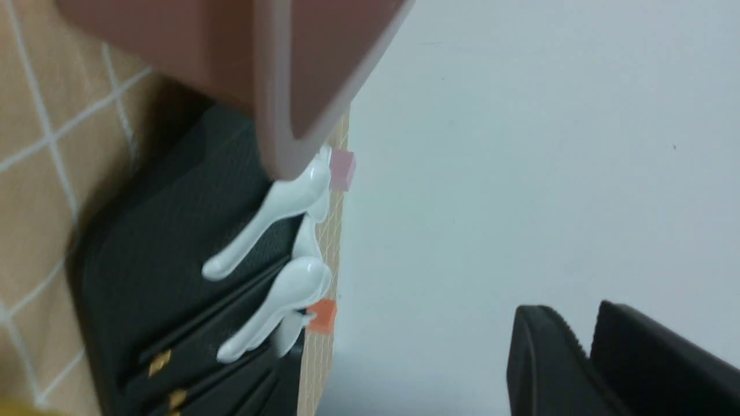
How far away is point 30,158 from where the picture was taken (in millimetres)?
178

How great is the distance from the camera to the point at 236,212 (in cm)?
37.0

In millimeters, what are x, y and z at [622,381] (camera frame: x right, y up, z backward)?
(48, -32, -101)

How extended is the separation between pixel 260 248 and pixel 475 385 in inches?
24.25

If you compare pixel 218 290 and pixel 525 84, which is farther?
pixel 525 84

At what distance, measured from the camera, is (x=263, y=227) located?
1.321 feet

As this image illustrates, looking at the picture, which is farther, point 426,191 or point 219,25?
point 426,191

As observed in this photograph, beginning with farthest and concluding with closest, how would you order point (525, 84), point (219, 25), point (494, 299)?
point (494, 299) → point (525, 84) → point (219, 25)

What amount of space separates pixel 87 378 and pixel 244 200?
0.168 m

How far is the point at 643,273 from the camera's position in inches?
28.55

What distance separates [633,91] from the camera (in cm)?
60.3

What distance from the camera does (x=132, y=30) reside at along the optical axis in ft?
0.530

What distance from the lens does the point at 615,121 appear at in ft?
2.049

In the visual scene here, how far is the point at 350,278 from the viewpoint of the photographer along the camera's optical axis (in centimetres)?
84.7

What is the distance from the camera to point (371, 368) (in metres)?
0.940

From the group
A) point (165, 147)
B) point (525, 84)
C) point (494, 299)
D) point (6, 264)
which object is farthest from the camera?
point (494, 299)

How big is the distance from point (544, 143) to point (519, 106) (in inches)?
2.33

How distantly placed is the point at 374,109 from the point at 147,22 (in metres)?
0.529

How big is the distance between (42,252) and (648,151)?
0.642 m

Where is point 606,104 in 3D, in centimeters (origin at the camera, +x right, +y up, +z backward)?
(27.5, 12.9, -61.6)

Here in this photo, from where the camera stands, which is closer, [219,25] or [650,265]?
[219,25]

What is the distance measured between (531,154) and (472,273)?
0.695 ft

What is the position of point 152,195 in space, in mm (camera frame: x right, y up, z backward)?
(-103, 9, -244)
